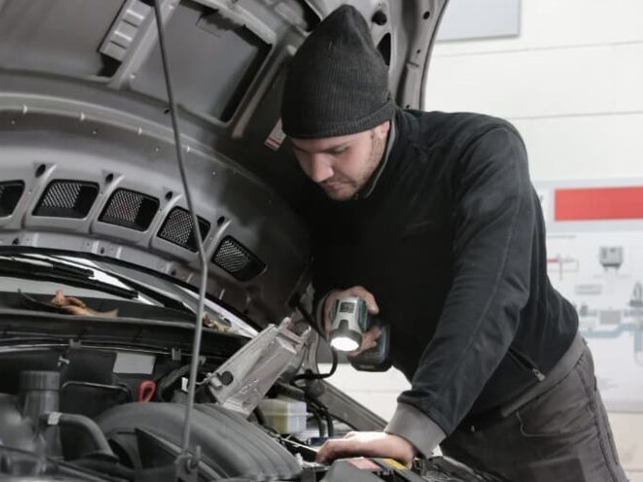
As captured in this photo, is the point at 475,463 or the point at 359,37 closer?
the point at 359,37

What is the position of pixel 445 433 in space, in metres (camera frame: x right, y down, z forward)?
(0.20, 0.31, 1.48)

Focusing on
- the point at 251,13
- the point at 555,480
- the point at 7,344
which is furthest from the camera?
the point at 555,480

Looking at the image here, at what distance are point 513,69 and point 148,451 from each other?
2877 millimetres

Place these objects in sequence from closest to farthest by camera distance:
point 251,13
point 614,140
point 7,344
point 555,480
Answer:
point 7,344 → point 251,13 → point 555,480 → point 614,140

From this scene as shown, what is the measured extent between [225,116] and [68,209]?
14.9 inches

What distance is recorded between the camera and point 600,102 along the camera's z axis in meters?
3.68

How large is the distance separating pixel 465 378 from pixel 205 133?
709mm

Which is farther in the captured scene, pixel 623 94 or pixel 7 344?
pixel 623 94

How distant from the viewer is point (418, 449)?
4.83 ft

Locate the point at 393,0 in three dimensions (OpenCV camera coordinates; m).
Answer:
(0.16, -0.52, 1.99)

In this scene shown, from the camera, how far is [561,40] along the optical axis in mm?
3738

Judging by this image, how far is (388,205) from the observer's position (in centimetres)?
191

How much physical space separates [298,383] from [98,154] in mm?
794

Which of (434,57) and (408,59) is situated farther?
(434,57)

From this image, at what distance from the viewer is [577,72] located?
3.71 m

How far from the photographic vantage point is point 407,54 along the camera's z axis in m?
2.13

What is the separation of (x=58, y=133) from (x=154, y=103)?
0.20 meters

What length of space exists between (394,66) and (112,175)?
77 cm

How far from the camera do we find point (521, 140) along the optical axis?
74.6 inches

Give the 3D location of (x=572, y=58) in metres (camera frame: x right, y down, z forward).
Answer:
(1.01, -0.74, 3.72)

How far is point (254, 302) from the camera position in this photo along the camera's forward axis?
2.05 metres

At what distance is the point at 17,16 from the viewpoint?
1337 millimetres
